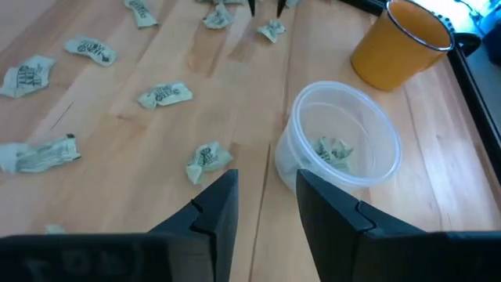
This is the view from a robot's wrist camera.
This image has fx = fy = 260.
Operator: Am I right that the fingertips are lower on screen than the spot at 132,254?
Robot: nope
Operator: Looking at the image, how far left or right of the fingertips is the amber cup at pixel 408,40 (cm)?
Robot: right by 19.7 centimeters
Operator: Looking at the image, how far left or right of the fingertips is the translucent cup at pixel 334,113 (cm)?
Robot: right by 8.1 centimeters
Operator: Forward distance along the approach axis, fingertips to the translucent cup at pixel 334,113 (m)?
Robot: 0.169 meters
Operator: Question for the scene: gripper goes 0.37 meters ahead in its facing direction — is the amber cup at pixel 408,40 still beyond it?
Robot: nope
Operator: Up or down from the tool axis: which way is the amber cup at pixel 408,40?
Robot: up
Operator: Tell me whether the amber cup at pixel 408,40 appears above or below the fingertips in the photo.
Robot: above
